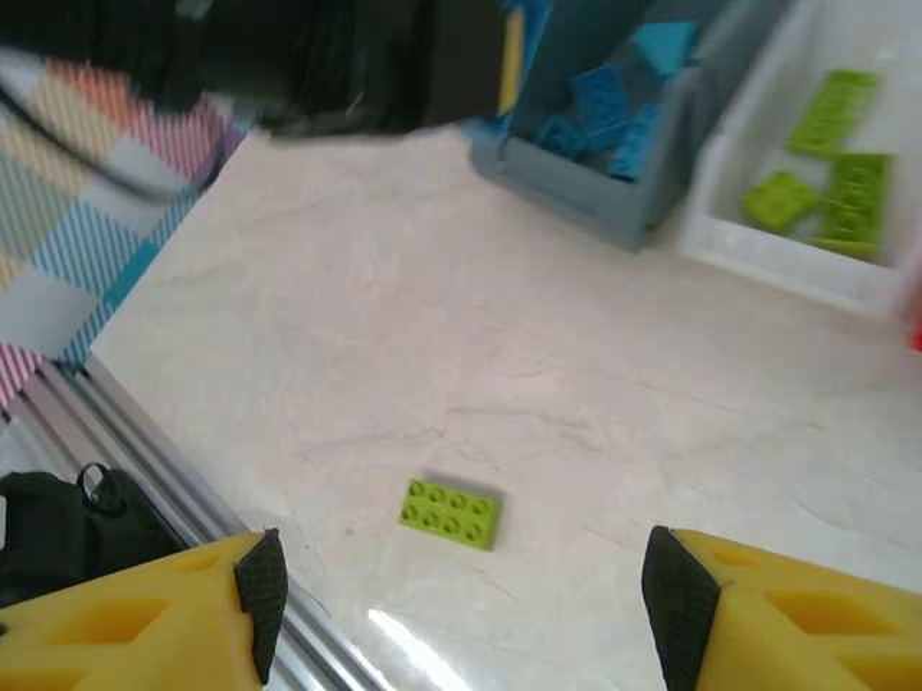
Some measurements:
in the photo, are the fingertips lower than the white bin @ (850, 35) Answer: Yes
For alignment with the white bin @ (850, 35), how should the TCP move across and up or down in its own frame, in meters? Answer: Right by 0.246 meters, then up by 0.093 meters
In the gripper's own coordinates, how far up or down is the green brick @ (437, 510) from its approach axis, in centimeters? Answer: Down by 19.0 centimeters
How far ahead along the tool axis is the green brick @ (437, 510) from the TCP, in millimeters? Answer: 221 millimeters
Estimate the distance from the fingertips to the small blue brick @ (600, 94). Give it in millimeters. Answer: 427 millimeters
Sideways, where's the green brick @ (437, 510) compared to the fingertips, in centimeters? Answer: Left by 1.4 centimeters
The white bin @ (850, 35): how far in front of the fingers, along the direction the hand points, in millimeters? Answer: 337 millimeters
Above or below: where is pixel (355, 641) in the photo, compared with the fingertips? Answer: Below
